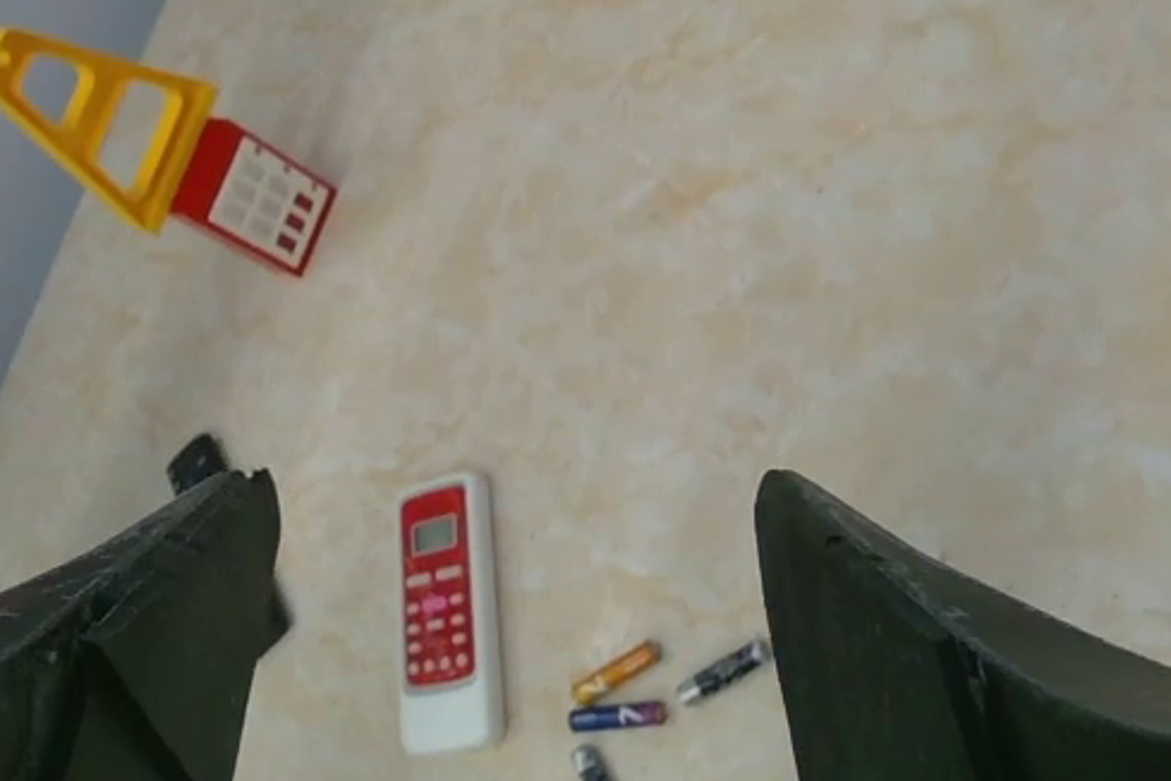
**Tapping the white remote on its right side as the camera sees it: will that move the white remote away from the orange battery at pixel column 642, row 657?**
Yes

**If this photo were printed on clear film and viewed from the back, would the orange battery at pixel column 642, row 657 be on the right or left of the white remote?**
Left

